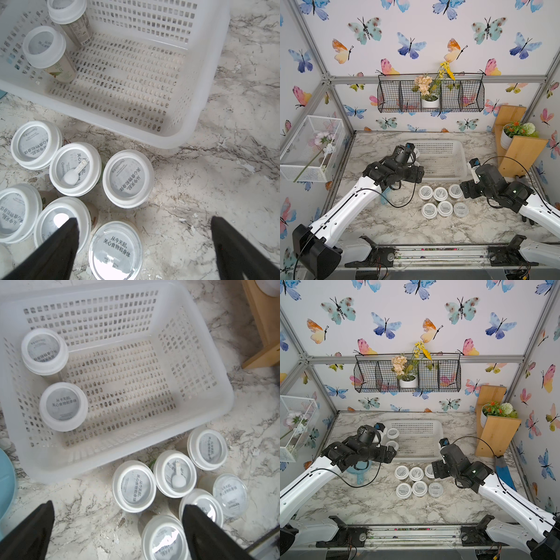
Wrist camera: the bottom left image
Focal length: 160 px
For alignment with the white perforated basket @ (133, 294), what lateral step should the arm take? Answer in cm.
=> right 3.0cm
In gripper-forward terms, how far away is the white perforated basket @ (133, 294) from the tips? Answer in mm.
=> 298mm
